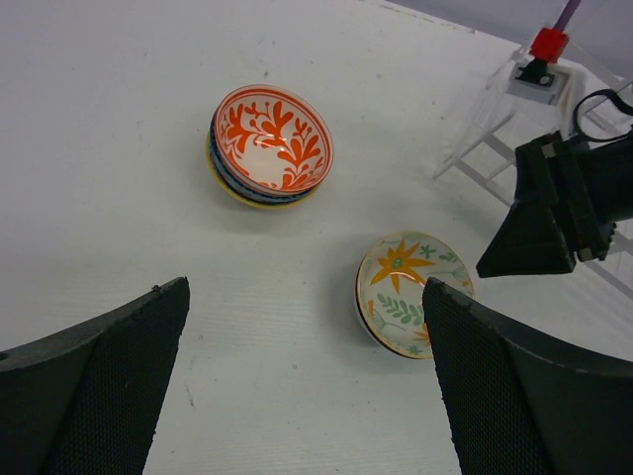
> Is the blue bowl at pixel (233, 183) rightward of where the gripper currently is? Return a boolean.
false
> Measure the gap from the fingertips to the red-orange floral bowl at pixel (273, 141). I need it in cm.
29.0
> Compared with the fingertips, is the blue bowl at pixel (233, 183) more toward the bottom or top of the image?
top
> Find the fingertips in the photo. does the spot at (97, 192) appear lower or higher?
higher
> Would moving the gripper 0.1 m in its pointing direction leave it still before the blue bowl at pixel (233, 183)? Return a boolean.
true
